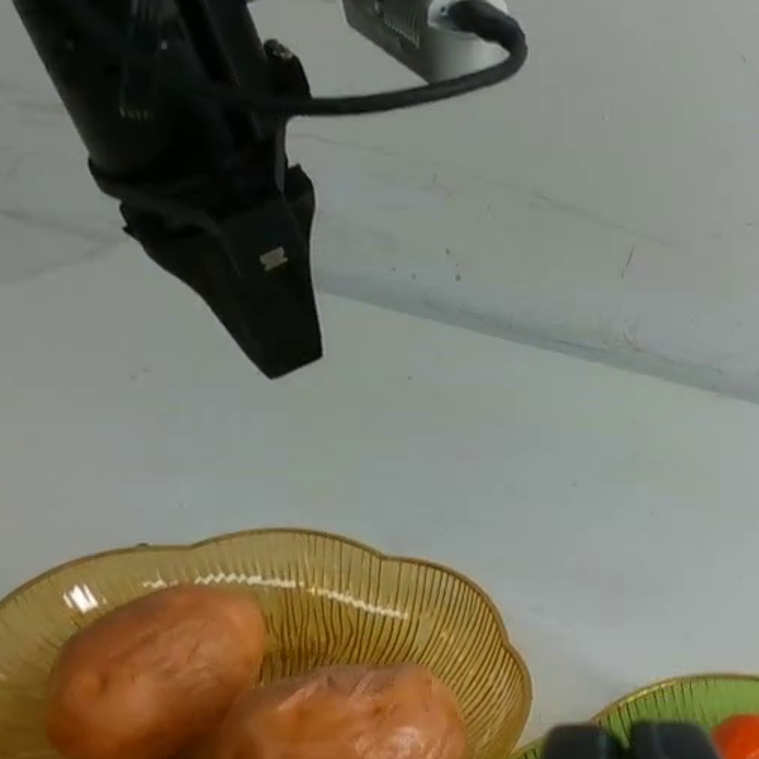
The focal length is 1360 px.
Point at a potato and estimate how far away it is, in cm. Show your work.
Position in the image: (154, 670)
Edge pixels: (51, 744), (258, 606)
Size in the image = sqrt((258 - 51)**2 + (744 - 606)**2) = 249 px
Actual size ~ 7.3 cm
Depth = focal length * actual size / size in the image = 1360 * 7.3 / 249 = 39.9 cm
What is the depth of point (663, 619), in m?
0.52
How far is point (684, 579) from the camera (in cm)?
55.1
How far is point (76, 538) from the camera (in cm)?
54.9
